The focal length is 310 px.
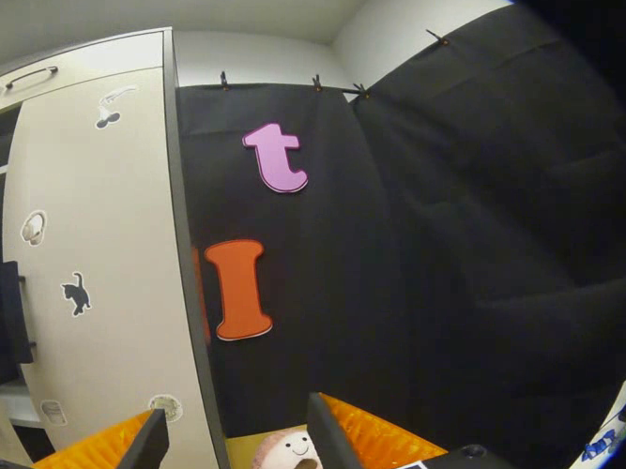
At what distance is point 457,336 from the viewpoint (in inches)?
32.20

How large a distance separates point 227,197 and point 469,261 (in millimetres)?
758

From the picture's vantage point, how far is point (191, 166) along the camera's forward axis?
845mm

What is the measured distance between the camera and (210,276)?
79.9cm

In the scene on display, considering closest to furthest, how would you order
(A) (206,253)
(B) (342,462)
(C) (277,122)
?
1. (B) (342,462)
2. (A) (206,253)
3. (C) (277,122)

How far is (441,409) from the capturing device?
0.797 m

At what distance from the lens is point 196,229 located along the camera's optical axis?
810 mm

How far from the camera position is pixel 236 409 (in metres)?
0.752

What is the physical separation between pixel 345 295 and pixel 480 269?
1.442ft

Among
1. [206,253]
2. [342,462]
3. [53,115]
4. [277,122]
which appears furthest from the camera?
[277,122]

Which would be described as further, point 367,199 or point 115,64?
point 367,199

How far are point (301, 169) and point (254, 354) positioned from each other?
0.682 meters

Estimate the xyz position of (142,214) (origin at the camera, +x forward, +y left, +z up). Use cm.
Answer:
(31.9, 20.2, 3.4)

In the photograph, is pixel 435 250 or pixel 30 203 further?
pixel 435 250

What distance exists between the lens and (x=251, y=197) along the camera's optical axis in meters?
0.896

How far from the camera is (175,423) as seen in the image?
27.5 centimetres

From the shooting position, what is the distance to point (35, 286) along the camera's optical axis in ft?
0.806

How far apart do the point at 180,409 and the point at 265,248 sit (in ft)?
2.053

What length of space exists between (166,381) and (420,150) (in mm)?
1024

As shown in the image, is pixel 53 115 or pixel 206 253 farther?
pixel 206 253

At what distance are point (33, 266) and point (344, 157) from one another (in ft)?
3.260

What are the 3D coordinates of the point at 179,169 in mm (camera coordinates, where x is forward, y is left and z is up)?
(351, 165, 101)

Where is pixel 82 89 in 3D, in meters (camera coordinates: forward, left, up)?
(0.323, 0.333, 0.292)
